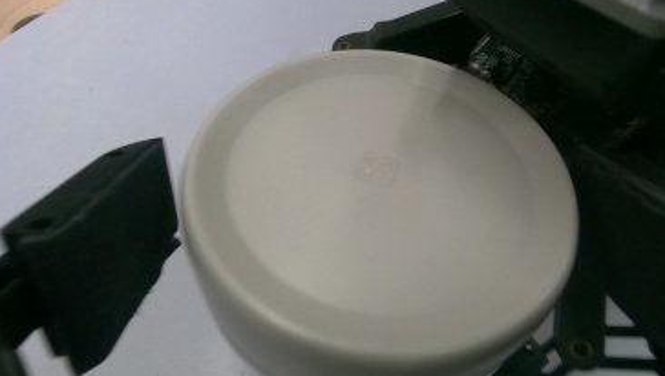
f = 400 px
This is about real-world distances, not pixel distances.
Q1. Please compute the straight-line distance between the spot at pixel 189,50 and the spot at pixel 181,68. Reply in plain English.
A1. A string stretched from the spot at pixel 189,50 to the spot at pixel 181,68 would measure 0.024 m.

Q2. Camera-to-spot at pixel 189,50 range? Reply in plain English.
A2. As far as I can tell, the spot at pixel 189,50 is 0.336 m from the camera.

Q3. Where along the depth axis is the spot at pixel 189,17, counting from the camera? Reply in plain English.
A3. In this image, the depth of the spot at pixel 189,17 is roughly 0.364 m.

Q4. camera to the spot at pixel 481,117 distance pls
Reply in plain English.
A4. Seen from the camera, the spot at pixel 481,117 lies at a depth of 0.094 m.

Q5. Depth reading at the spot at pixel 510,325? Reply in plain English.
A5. As far as I can tell, the spot at pixel 510,325 is 0.065 m from the camera.

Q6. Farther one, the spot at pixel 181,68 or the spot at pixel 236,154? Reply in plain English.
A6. When the spot at pixel 181,68 and the spot at pixel 236,154 are compared by camera distance, the farther is the spot at pixel 181,68.

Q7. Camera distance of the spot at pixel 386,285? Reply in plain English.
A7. The z-distance from the camera to the spot at pixel 386,285 is 0.071 m.

